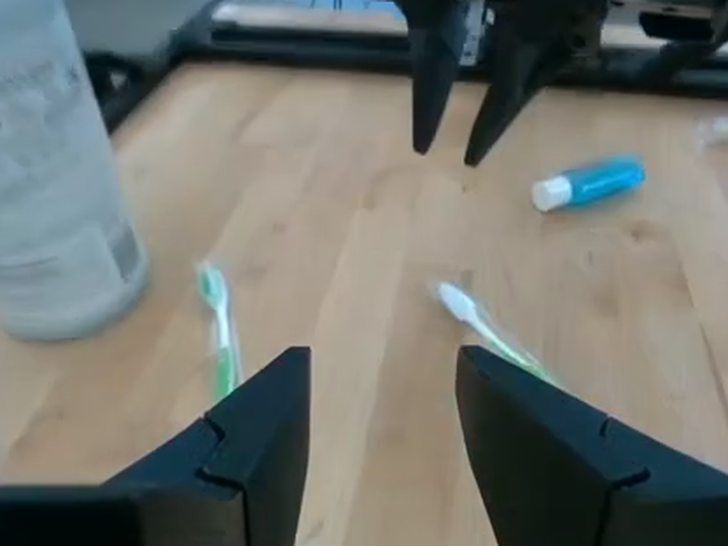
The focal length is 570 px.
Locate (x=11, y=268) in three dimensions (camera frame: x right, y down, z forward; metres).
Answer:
(-0.192, -0.002, 0.295)

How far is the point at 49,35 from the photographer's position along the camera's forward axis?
0.827 ft

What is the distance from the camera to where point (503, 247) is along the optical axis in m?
0.412

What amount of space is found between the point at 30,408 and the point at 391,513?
0.210 m

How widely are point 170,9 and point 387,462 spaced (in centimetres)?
325.0

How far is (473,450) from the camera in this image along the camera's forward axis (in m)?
0.098

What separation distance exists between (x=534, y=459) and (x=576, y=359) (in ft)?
0.936

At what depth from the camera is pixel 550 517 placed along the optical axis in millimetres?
72

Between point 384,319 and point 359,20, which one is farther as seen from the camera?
point 359,20

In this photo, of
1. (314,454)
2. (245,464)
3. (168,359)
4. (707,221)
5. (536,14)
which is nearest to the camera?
(245,464)

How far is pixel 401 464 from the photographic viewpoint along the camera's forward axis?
0.962 ft

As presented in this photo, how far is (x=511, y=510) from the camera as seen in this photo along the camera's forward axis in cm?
8.3

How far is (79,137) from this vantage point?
284mm

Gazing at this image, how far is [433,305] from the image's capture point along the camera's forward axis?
37.1cm

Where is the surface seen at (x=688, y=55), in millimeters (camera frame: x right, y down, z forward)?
(310, -209, 556)

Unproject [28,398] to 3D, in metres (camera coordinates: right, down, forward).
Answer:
(-0.195, 0.073, 0.316)

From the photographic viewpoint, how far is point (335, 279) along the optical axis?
1.272ft

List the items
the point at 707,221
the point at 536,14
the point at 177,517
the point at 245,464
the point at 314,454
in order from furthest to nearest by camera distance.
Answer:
the point at 707,221 → the point at 314,454 → the point at 536,14 → the point at 245,464 → the point at 177,517

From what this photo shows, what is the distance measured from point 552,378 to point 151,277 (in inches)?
10.55

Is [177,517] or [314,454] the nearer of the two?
[177,517]

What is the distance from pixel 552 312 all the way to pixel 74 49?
1.027 ft

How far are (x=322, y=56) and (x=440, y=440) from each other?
0.453m

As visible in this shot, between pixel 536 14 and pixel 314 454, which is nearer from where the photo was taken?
pixel 536 14
